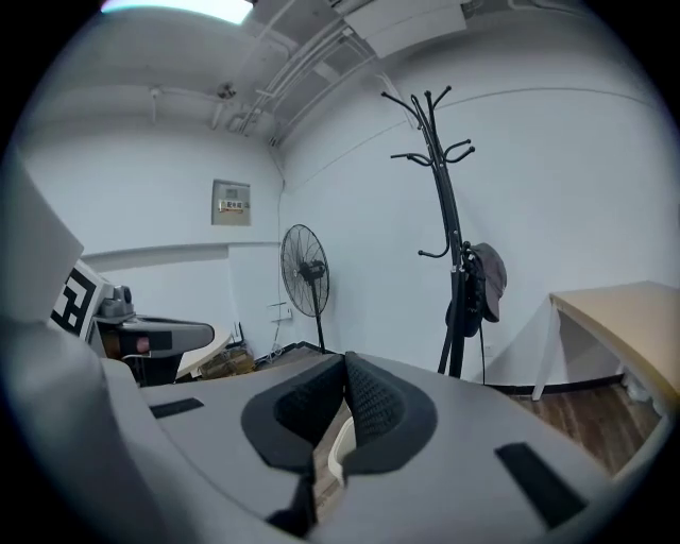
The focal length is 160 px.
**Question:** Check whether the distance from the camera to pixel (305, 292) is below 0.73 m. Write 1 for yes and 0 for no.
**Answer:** 0

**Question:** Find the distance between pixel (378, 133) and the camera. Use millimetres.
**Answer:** About 1145 mm.

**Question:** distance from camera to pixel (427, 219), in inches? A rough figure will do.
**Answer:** About 41 in.

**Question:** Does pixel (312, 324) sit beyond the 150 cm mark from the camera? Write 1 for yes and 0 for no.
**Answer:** 1

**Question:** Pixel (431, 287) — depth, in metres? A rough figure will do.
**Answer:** About 1.07 m.

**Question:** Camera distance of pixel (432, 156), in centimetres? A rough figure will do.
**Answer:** About 47 cm.

